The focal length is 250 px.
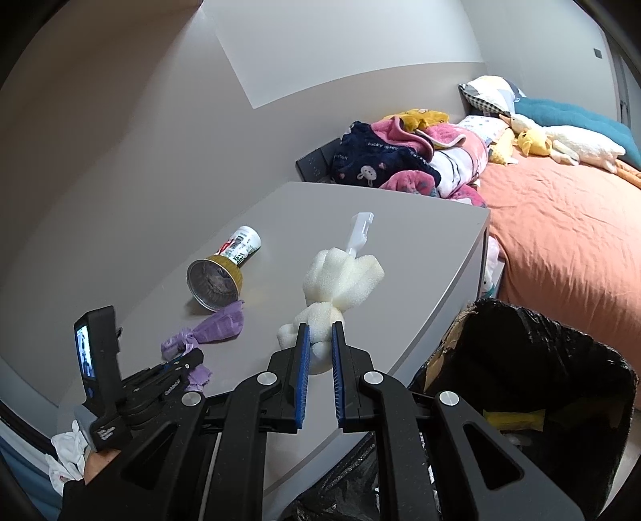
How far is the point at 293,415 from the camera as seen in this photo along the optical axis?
64mm

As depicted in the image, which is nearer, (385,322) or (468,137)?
(385,322)

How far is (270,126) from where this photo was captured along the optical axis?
529mm

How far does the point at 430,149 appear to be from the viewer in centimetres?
50.2

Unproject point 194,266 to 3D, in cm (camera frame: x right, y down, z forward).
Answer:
(-16.5, -0.3, 29.1)

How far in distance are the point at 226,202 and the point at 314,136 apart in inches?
12.19

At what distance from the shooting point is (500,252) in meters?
0.559

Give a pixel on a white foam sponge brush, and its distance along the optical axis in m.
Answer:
[341,277], 0.141 m

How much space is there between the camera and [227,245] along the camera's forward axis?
1.267ft

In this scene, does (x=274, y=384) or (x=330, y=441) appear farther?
(x=330, y=441)

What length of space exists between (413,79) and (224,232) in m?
1.021

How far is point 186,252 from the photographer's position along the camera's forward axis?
1.666ft

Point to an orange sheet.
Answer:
(561,225)

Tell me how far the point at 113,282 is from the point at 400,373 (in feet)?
1.892

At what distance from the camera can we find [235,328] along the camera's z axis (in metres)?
0.272

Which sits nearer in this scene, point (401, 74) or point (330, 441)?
point (330, 441)

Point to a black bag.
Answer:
(533, 381)

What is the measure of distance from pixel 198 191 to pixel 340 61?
59.1 cm

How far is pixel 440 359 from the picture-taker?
0.284m

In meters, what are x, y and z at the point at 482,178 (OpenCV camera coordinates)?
(0.648, -0.366, 0.788)
